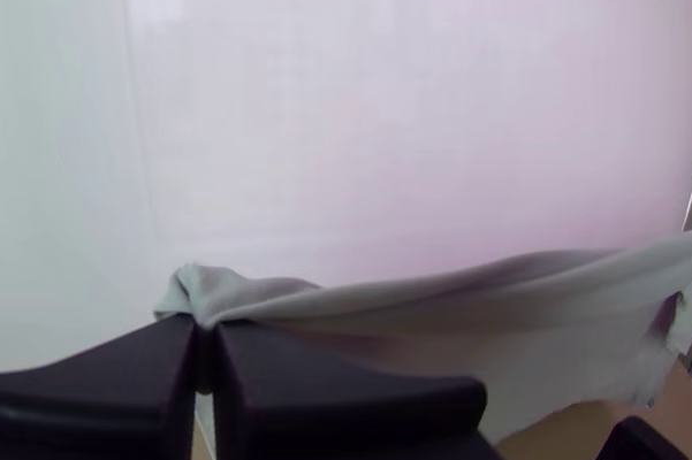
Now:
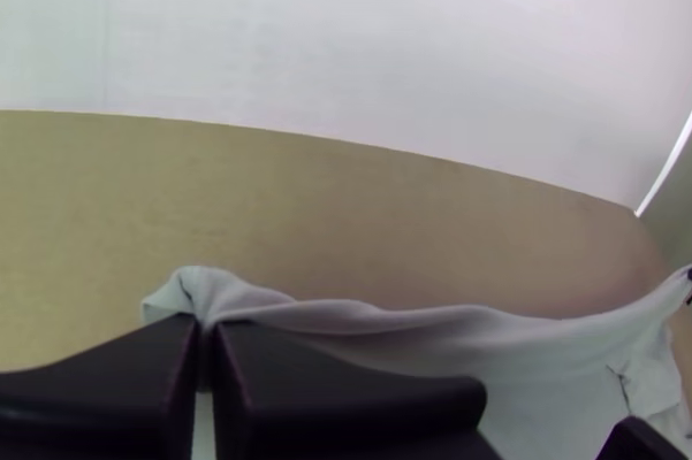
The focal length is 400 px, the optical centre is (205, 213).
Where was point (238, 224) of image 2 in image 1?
out of view
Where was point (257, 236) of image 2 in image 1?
out of view
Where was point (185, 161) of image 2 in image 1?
hidden
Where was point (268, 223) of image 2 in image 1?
out of view
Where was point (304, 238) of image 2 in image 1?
out of view
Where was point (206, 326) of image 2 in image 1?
on the gripper
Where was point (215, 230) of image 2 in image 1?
out of view
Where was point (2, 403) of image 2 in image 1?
on the gripper
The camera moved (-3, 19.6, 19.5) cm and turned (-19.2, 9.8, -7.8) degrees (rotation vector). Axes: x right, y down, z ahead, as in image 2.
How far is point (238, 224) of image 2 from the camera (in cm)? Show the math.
Match in image 1: out of view, so can't triangulate
Estimated depth ≈ 28.7 cm
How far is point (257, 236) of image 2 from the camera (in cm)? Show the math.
Match in image 1: out of view, so can't triangulate
Estimated depth ≈ 28.1 cm
